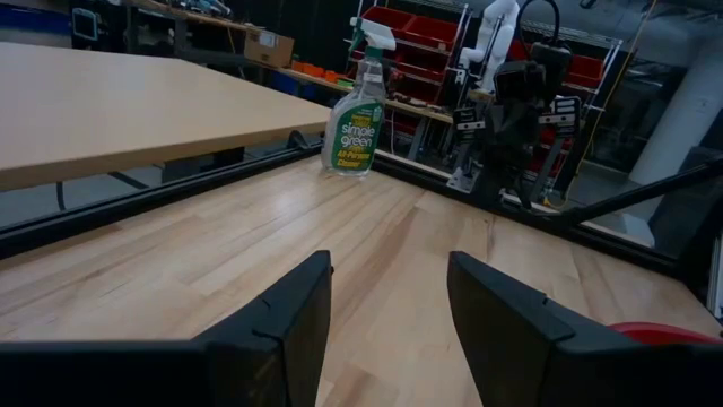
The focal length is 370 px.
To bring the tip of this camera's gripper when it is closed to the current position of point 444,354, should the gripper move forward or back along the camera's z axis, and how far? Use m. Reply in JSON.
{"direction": "forward", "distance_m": 0.223}

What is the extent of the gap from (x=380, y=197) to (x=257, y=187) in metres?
0.217

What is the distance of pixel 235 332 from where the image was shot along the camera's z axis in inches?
2.34

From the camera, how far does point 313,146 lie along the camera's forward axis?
0.787 m

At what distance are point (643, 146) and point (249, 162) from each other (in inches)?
210.19

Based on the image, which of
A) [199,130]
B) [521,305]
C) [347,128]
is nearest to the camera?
[521,305]

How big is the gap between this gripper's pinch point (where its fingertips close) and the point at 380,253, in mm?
367

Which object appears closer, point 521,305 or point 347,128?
point 521,305

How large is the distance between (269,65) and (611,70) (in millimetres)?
4107

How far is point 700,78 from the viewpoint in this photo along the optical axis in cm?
404.6

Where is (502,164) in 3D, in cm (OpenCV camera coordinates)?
(26.9, -8.3, 71.3)

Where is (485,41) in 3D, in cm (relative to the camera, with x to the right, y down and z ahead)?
(85.5, -117.3, 257.0)

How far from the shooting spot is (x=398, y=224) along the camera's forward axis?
57.5 cm

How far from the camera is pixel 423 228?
0.580m

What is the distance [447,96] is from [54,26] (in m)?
3.561

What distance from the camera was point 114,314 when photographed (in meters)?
0.282

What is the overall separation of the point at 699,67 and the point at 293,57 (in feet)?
14.681

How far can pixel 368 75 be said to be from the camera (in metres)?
0.663

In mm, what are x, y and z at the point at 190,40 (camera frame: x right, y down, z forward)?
(-1595, -1532, 3327)

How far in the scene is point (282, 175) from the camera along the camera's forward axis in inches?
25.09

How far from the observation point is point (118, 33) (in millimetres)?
3151

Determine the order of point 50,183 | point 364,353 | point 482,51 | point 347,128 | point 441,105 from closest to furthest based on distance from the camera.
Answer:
point 364,353 → point 50,183 → point 347,128 → point 482,51 → point 441,105

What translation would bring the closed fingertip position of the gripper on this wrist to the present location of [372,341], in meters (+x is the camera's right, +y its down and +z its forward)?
(-0.003, 0.101, 0.216)

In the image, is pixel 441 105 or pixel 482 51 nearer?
pixel 482 51

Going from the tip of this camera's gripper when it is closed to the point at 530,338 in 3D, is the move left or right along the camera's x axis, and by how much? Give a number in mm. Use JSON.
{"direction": "right", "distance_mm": 20}

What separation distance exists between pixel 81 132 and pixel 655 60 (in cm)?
561.2
